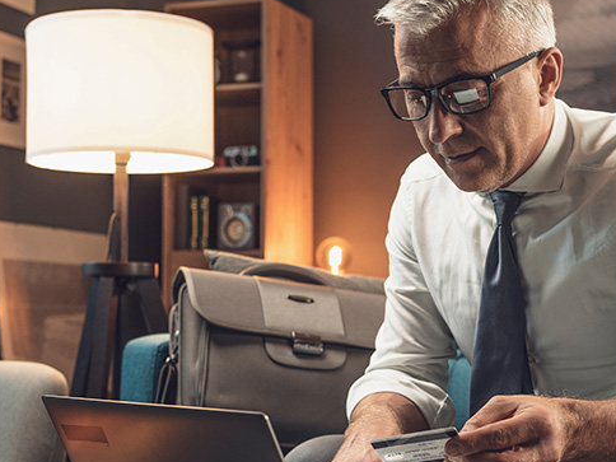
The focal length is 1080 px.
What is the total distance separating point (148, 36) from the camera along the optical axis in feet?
8.36

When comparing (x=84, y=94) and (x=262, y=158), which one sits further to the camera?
(x=262, y=158)

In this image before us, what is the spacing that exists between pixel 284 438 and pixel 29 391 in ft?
1.70

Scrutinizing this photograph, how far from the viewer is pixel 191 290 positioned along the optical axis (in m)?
2.03

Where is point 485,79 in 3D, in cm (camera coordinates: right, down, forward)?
(21, -18, 127)

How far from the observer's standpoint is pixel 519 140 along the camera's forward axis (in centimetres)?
133

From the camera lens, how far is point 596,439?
111 cm

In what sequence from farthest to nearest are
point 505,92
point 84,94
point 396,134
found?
point 396,134
point 84,94
point 505,92

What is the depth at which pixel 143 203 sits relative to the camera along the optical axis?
14.3 ft

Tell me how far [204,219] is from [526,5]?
9.53 feet

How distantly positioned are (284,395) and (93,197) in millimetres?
2082

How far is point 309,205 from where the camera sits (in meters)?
4.39

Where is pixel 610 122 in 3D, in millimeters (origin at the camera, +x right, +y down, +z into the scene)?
(399, -143, 1418)

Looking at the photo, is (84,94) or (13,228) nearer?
(84,94)

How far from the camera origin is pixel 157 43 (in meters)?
2.56

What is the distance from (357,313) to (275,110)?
1.96 m

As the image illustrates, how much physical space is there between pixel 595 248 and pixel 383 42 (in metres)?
3.12

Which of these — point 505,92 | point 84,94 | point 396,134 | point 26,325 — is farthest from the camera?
point 396,134

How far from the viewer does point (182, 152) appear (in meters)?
2.58

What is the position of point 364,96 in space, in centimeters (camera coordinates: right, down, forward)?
(23, -55, 437)

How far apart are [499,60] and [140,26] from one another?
142 cm

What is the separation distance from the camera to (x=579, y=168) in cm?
138

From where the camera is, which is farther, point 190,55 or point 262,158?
point 262,158
